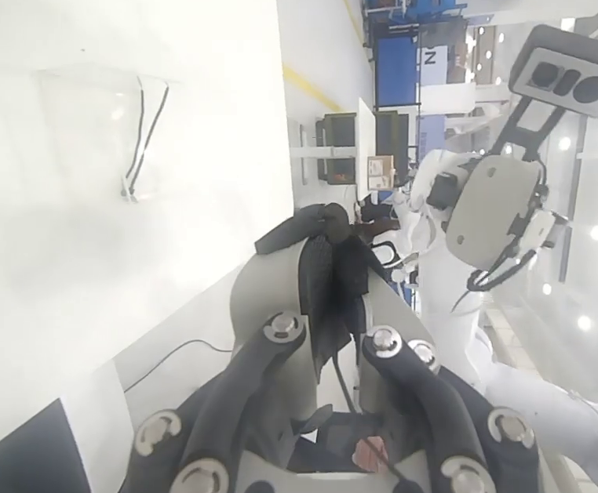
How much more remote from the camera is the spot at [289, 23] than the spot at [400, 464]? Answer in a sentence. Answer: The depth offset of the spot at [289, 23] relative to the spot at [400, 464] is 251 centimetres.
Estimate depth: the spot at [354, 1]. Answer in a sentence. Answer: The range from the camera to the spot at [354, 1] is 440 centimetres.
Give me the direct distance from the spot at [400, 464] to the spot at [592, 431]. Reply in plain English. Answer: Straight-line distance, the spot at [400, 464] to the spot at [592, 431]: 58 centimetres.
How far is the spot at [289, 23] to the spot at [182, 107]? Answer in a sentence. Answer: The spot at [289, 23] and the spot at [182, 107] sit about 263 centimetres from each other.
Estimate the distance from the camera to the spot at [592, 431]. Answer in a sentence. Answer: The range from the camera to the spot at [592, 431] is 43 centimetres.
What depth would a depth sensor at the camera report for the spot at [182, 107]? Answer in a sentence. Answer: The spot at [182, 107] has a depth from the camera of 39 centimetres.
